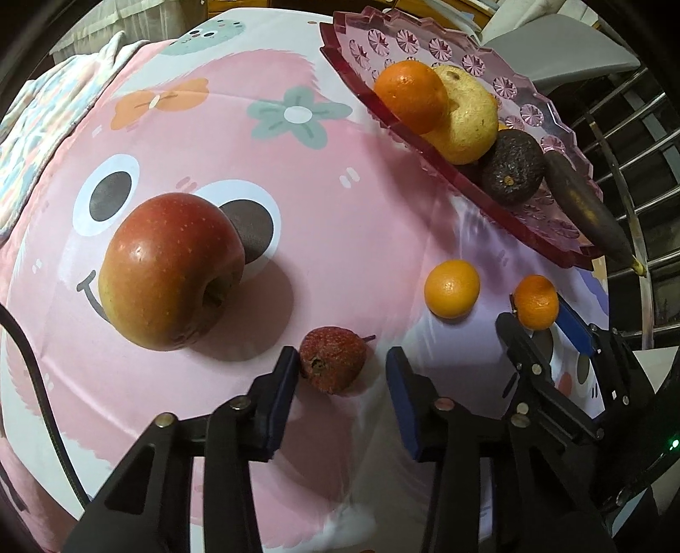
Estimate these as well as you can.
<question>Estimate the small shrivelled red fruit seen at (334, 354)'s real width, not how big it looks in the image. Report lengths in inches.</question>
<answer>1.2 inches, roughly.</answer>
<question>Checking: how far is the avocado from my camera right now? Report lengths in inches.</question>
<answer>5.2 inches, roughly.</answer>
